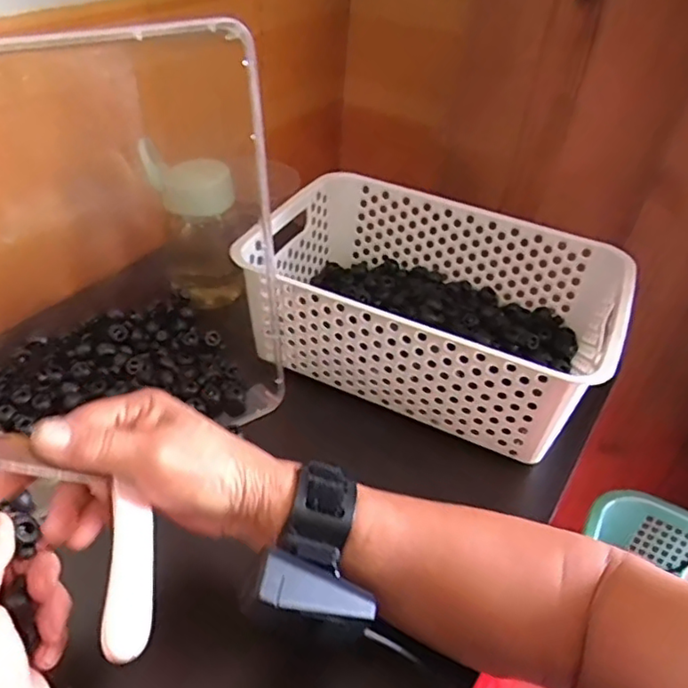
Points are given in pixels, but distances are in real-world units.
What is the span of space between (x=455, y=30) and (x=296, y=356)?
0.457 m

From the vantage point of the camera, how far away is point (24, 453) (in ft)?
0.977

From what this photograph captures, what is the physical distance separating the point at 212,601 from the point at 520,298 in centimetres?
40.3

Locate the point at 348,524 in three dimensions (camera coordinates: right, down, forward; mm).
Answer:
(3, 100, 337)

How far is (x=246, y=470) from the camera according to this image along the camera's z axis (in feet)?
1.086

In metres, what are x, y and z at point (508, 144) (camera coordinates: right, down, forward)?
(0.179, -0.216, 0.659)

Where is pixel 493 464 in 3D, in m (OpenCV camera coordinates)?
(0.137, 0.110, 0.556)

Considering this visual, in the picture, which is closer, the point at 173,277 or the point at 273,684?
the point at 273,684

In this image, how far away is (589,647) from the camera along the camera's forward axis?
0.323 meters

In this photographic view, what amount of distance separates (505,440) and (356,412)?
152mm

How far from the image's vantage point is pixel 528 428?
1.524ft

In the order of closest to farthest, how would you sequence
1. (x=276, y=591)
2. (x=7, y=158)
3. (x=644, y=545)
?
(x=276, y=591) < (x=7, y=158) < (x=644, y=545)

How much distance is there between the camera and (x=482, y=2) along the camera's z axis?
0.647 m

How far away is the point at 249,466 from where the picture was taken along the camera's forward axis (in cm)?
33.5

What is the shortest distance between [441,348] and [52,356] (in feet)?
1.089

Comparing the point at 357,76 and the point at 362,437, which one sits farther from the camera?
the point at 357,76

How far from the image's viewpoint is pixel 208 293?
2.070 feet

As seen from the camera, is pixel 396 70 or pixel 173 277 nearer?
pixel 173 277

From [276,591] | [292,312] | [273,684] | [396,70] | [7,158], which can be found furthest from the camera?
[396,70]

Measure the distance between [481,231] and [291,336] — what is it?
0.223 m

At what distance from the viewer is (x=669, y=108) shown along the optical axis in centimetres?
49.3

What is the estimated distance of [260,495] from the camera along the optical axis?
1.082 ft

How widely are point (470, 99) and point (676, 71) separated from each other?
265 millimetres
